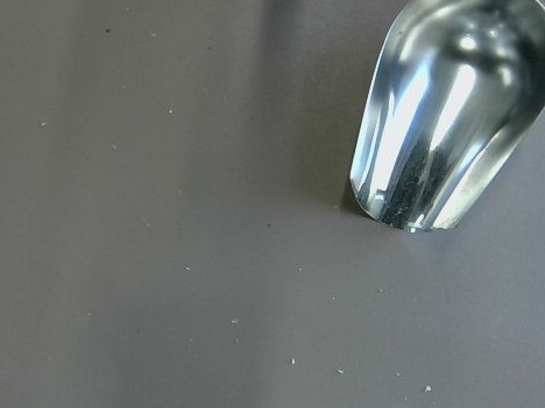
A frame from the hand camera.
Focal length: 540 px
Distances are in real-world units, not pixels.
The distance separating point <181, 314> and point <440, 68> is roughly 210 mm.
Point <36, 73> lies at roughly 350 mm from the camera.
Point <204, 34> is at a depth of 352 mm.
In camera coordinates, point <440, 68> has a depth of 304 mm.
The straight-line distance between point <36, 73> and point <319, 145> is 192 mm.
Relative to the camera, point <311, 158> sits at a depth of 341 mm.
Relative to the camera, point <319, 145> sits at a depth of 342 mm.
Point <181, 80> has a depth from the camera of 348 mm.
